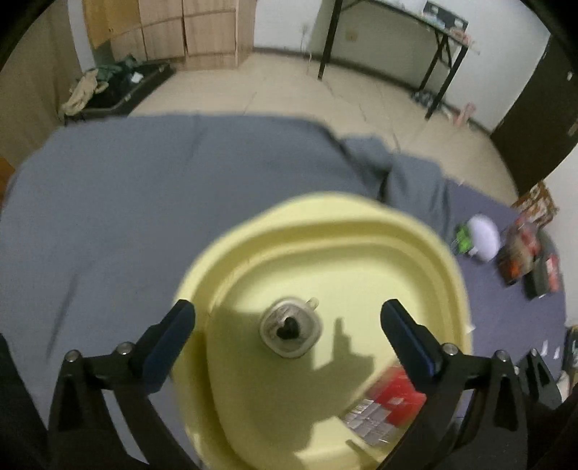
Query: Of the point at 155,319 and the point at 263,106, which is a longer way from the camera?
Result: The point at 263,106
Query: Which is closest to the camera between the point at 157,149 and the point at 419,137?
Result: The point at 157,149
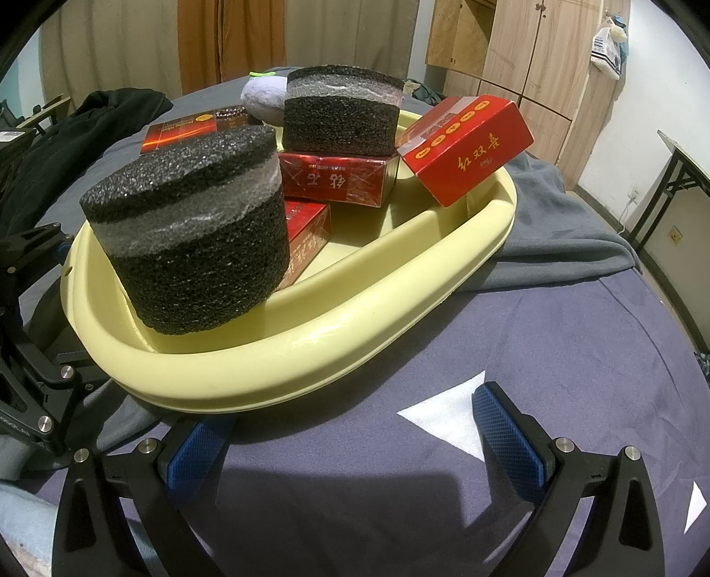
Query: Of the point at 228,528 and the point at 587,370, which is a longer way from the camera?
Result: The point at 587,370
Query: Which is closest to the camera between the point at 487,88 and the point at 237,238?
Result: The point at 237,238
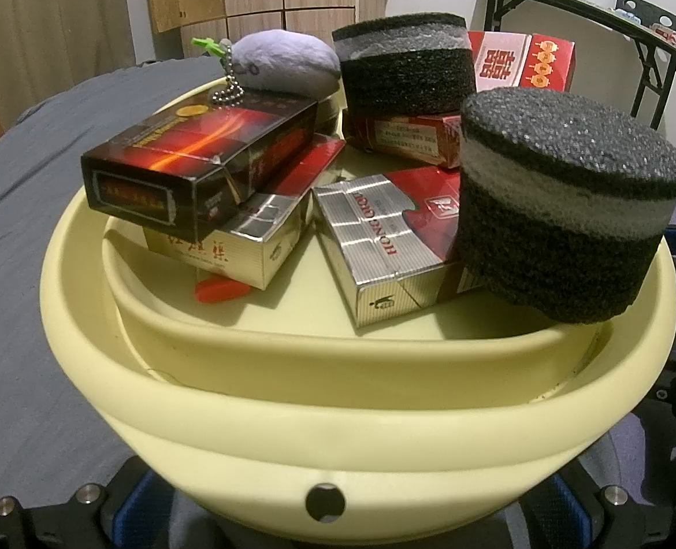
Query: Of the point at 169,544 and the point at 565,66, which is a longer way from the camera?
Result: The point at 565,66
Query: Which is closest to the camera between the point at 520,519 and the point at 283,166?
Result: The point at 520,519
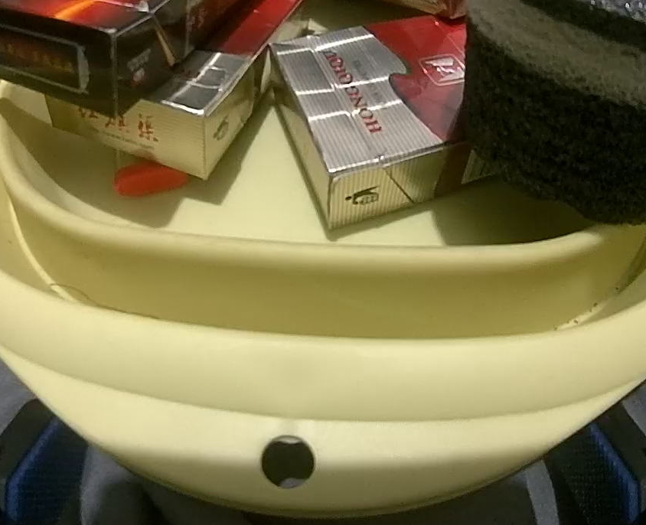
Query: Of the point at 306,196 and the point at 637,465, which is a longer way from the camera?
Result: The point at 306,196
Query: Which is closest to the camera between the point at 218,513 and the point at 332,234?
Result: The point at 218,513
